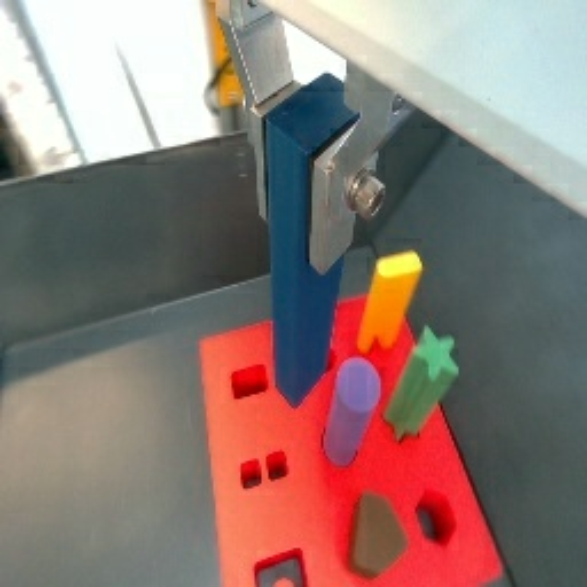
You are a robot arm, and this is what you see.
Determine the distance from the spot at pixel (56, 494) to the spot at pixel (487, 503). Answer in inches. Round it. 17 inches
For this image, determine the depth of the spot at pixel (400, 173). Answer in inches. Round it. 19 inches
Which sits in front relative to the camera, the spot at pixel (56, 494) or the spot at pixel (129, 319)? the spot at pixel (56, 494)
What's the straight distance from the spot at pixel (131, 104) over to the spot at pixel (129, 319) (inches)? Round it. 8 inches
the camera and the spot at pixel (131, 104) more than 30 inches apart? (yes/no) no
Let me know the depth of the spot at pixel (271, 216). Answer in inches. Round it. 6 inches
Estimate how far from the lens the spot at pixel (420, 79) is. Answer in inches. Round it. 3 inches
